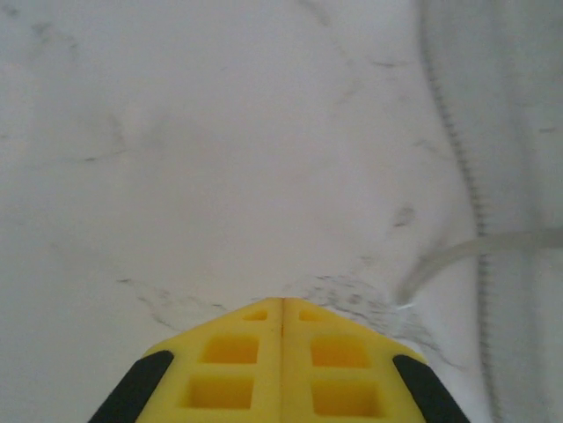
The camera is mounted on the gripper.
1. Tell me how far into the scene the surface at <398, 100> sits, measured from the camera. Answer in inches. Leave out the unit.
6.4
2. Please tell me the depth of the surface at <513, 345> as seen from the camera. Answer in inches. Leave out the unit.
6.6
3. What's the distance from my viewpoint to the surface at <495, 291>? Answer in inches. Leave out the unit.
6.8
